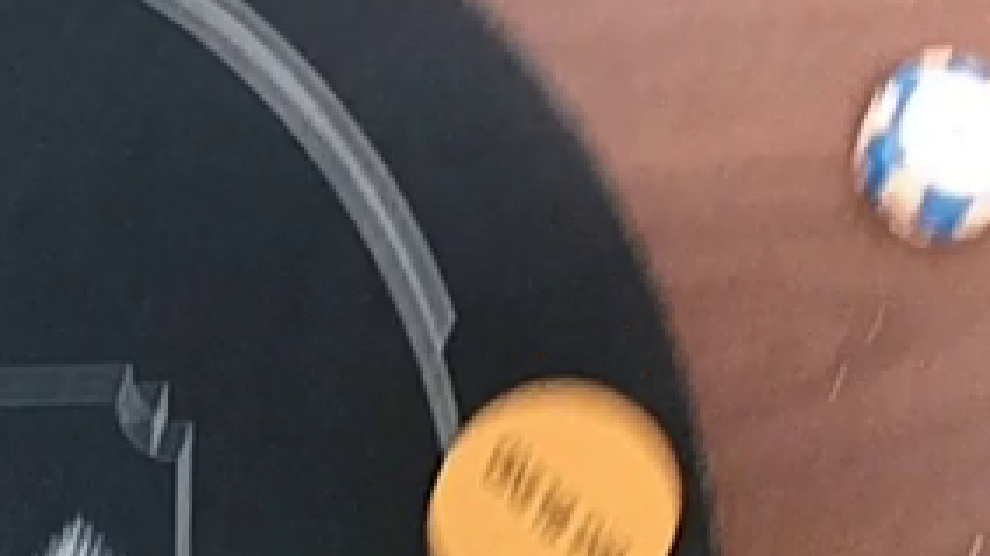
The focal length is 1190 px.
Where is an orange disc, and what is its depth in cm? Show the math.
Pixel: (557, 480)
Endpoints: (431, 502), (679, 495)
Apparent size = √((679 − 431)² + (502 − 495)²) = 248 px
Real size ≈ 5.0 cm
Depth = focal length × real size / apparent size = 1190 × 5.0 / 248 = 24.0 cm
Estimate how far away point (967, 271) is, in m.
0.24
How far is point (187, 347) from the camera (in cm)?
25.6
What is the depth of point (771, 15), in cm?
27.9
